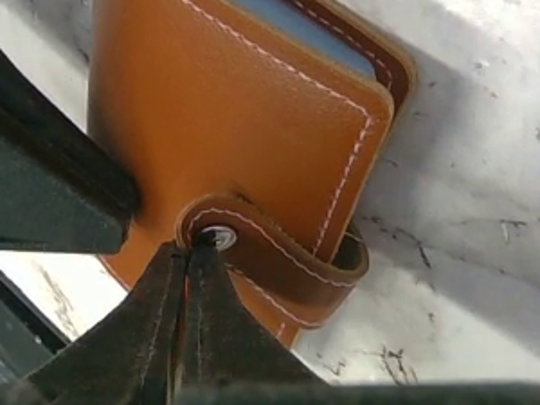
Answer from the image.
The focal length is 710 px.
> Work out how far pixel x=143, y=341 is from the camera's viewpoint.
The depth of pixel x=143, y=341 is 3.6 inches.
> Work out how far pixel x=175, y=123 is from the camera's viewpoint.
The depth of pixel x=175, y=123 is 5.7 inches.
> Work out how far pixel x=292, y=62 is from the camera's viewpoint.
The depth of pixel x=292, y=62 is 4.6 inches.
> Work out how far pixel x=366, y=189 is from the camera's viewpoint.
The depth of pixel x=366, y=189 is 5.8 inches.
